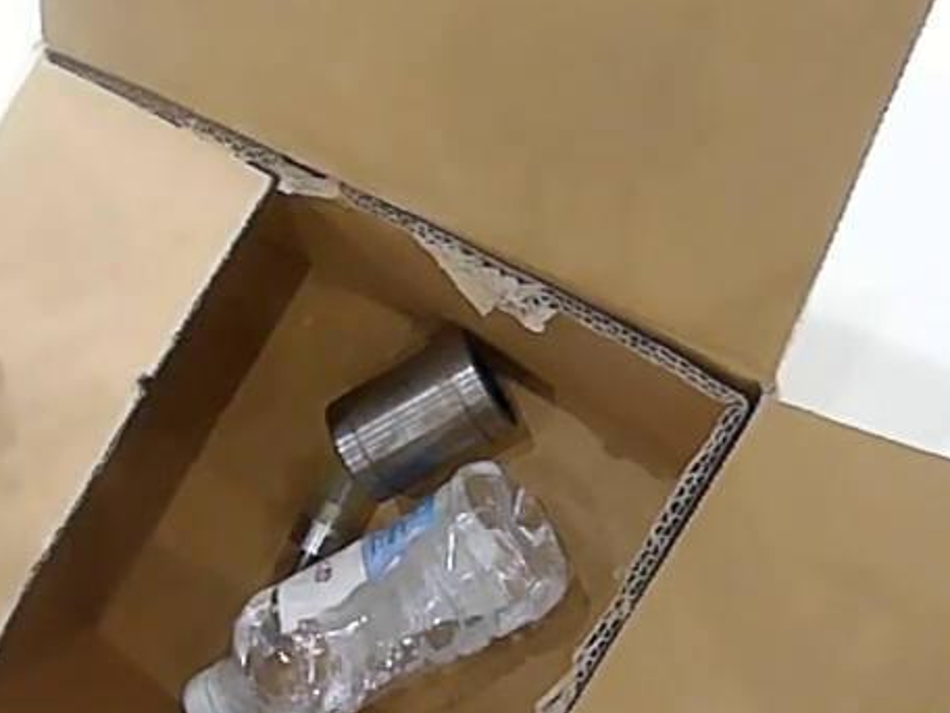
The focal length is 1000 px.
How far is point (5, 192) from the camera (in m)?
0.383
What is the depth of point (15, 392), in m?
0.365
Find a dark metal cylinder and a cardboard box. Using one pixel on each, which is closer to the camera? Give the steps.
Dark metal cylinder: at (430, 415), depth ≈ 42.9 cm
Cardboard box: at (401, 48), depth ≈ 29.3 cm
Depths: 29.3 < 42.9
Closer: cardboard box
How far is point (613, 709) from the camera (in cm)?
25.9
